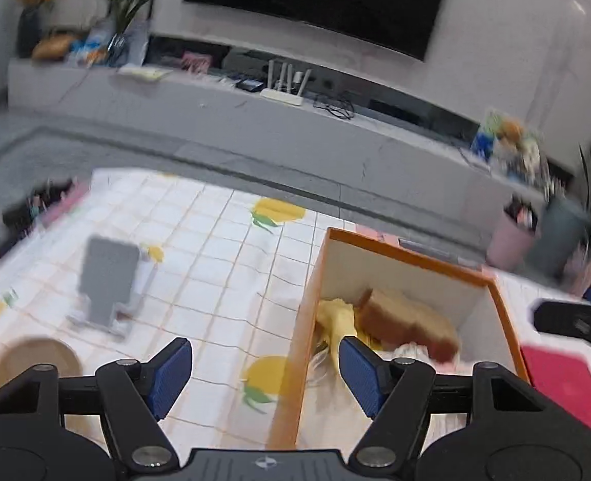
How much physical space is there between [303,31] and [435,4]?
0.66 m

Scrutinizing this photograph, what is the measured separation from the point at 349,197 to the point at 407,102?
612 millimetres

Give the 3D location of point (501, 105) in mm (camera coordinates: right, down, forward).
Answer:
(1086, -708, 1721)

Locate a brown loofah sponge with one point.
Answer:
(410, 324)

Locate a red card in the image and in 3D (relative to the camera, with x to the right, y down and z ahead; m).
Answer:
(566, 388), at (0.285, 0.148, 0.302)

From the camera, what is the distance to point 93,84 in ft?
5.55

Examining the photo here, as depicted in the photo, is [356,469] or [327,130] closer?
[356,469]

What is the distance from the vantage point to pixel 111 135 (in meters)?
1.73

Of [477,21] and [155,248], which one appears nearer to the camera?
[155,248]

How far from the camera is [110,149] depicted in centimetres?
160.7

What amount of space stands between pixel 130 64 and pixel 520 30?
2.03 meters

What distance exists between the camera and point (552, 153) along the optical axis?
1.80 meters

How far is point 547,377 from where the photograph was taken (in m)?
0.31

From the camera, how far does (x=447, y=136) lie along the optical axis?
1883mm

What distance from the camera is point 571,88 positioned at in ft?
5.18

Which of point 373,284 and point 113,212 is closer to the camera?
point 373,284

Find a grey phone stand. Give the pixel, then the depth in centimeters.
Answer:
[110,286], 36.7 centimeters

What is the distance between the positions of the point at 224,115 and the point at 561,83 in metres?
1.80

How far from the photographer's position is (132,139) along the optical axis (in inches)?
68.16

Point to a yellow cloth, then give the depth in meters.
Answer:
(338, 319), 0.389 meters

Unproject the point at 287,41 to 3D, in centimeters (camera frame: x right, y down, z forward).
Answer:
(-2.5, -98.1, 171.7)

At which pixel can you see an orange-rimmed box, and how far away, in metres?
(407,260), 0.412 metres

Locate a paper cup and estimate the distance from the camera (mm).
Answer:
(35, 350), 232 mm
